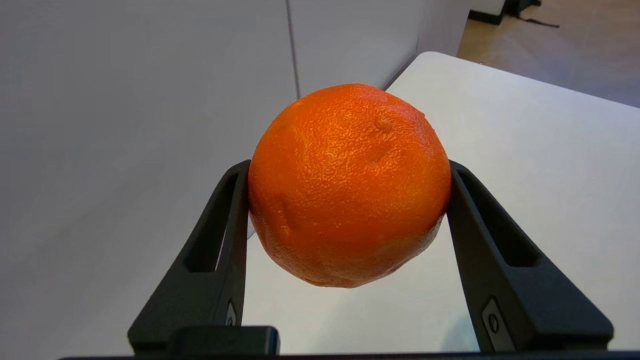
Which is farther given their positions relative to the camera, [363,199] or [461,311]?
[461,311]

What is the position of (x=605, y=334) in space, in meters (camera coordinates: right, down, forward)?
(0.055, 0.029, 0.063)

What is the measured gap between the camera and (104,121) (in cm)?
19.7

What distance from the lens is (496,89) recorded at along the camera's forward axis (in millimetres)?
563

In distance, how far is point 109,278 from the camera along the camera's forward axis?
253 millimetres

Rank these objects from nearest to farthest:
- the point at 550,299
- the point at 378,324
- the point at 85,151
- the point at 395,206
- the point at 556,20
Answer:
the point at 550,299
the point at 395,206
the point at 85,151
the point at 378,324
the point at 556,20

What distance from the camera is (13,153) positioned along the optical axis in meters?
0.17

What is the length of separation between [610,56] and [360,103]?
8.390 feet

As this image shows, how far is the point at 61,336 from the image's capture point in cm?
23.9

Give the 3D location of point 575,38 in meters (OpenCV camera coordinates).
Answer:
(1.591, -0.929, 2.029)

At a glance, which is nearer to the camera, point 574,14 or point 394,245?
point 394,245

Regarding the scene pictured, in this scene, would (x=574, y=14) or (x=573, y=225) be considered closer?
(x=573, y=225)

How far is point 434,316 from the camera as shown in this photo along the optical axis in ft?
1.10

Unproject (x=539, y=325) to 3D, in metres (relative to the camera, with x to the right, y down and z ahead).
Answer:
(0.043, 0.028, 0.064)

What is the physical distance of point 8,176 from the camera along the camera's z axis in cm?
16.9

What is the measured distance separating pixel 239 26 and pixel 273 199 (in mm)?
208

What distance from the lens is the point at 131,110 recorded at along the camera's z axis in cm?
20.8

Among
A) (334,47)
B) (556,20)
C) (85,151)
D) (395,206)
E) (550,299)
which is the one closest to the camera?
(550,299)

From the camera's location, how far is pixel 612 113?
0.51 m

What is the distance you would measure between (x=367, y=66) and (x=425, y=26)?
0.24 metres

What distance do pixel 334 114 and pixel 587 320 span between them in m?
0.08

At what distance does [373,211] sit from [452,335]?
298 millimetres

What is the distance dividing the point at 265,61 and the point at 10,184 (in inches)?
7.89
